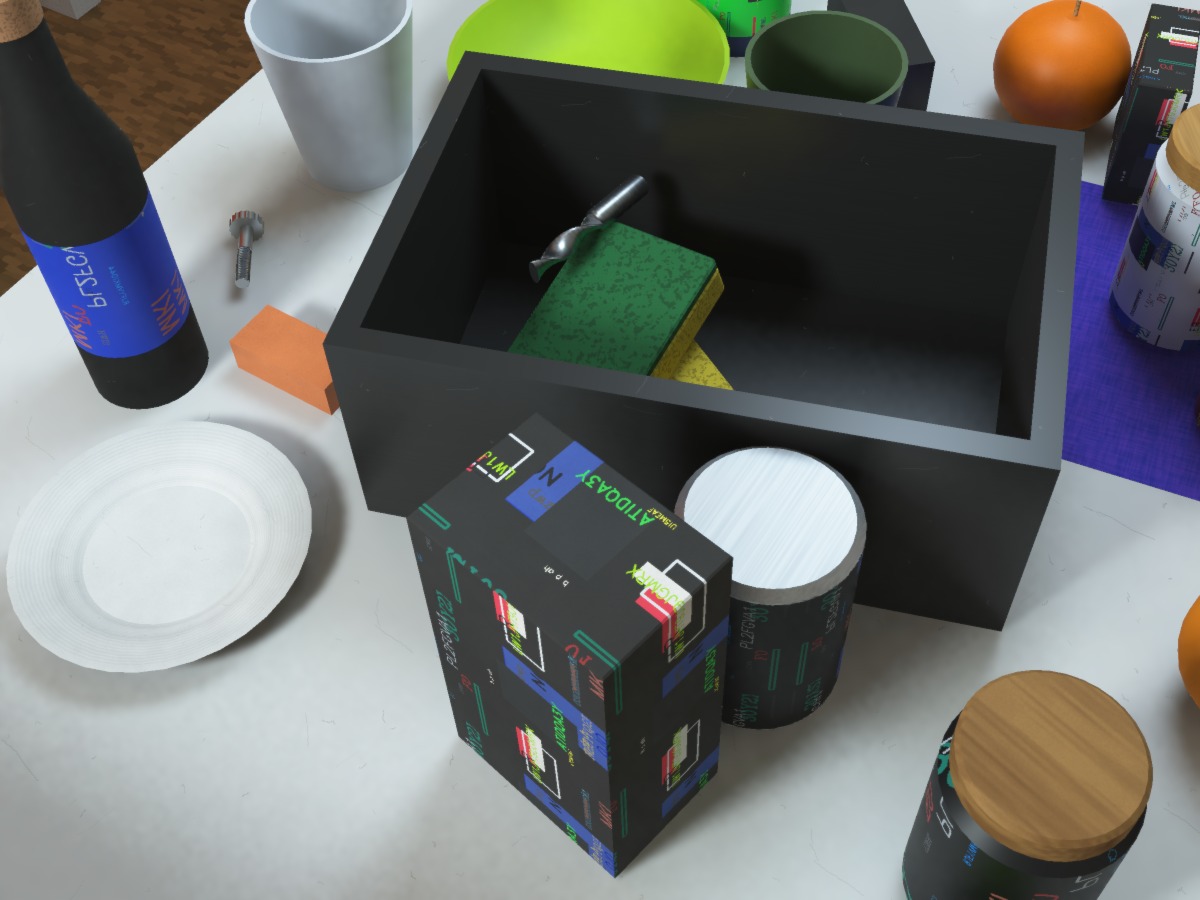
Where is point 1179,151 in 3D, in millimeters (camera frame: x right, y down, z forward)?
(266, -137, 665)

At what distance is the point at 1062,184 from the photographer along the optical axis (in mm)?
647

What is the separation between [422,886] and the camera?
58.3 centimetres

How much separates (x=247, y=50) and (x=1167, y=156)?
1.860 m

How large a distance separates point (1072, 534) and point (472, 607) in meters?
0.318

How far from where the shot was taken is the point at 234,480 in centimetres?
70.1

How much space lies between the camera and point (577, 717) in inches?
19.36

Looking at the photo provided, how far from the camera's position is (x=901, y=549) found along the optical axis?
24.25 inches

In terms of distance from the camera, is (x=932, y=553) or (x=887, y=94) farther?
(x=887, y=94)

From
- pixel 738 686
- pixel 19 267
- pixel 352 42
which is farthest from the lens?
pixel 19 267

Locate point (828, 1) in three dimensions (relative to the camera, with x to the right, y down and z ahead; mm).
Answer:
(142, -279, 901)

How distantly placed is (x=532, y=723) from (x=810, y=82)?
411 millimetres

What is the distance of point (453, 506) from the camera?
0.494 metres

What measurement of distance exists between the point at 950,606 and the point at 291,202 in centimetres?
43.9

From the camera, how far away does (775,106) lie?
2.252 feet

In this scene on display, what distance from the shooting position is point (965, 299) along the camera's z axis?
75.2 centimetres

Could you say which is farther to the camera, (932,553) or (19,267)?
(19,267)
